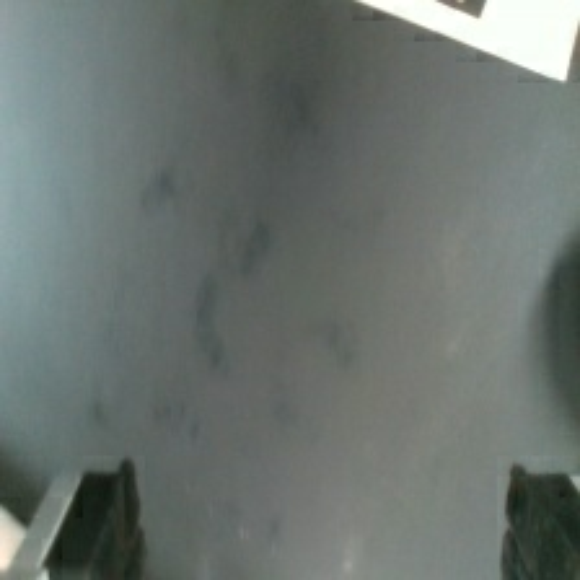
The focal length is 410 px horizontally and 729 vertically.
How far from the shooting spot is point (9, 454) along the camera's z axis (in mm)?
185

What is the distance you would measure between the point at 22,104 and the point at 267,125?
0.093 m

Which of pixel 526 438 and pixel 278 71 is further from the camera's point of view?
pixel 526 438

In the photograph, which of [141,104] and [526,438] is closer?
[141,104]

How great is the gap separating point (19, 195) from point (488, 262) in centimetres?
18.7

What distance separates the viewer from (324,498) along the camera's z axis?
0.609 feet

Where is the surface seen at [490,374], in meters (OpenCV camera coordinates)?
(0.083, 0.021, 0.172)

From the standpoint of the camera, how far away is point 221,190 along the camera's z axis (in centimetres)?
16.0

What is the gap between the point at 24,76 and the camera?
0.153 metres

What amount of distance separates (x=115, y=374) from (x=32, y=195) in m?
0.051

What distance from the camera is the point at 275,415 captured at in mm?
178

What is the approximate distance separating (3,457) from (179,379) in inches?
3.38

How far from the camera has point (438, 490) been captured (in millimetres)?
184

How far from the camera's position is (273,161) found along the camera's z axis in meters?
0.158

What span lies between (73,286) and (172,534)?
0.252 feet

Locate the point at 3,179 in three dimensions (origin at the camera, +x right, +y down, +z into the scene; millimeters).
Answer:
(-114, -23, 161)

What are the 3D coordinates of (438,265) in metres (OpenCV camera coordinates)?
(0.058, -0.005, 0.164)

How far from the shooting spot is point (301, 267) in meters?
0.166

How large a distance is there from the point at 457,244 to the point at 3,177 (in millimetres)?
179

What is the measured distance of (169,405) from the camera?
0.585ft

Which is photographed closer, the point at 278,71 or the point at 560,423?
the point at 278,71
